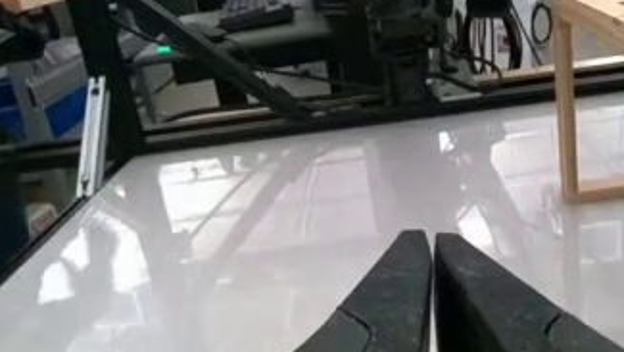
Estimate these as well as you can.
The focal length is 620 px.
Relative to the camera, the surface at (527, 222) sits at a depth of 0.489 metres.
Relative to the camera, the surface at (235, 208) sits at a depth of 0.628 metres.
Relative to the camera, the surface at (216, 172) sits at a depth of 0.739 metres.
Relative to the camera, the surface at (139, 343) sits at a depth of 0.446 metres.
